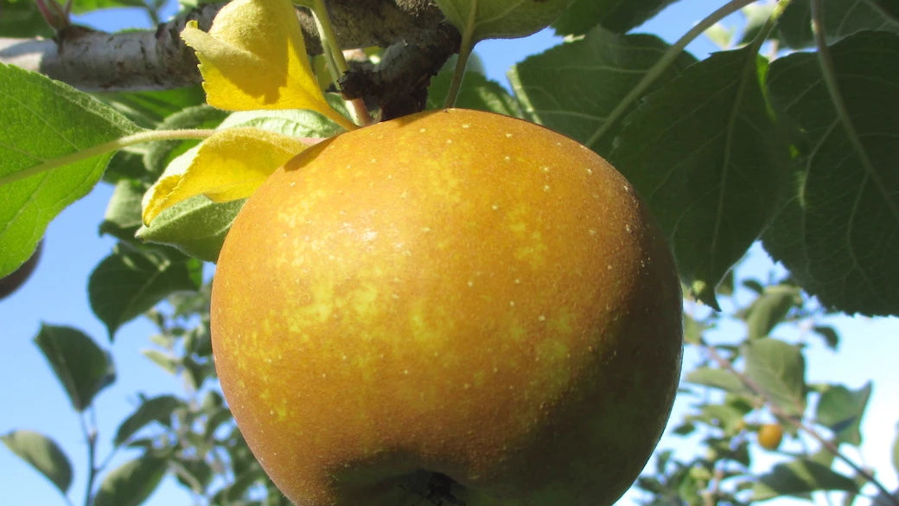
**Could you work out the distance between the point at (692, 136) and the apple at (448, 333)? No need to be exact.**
approximately 10 centimetres

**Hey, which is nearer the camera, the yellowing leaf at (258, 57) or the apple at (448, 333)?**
the apple

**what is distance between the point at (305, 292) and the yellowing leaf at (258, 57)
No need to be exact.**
approximately 5 centimetres

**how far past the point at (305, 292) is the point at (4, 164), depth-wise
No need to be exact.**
approximately 4 centimetres

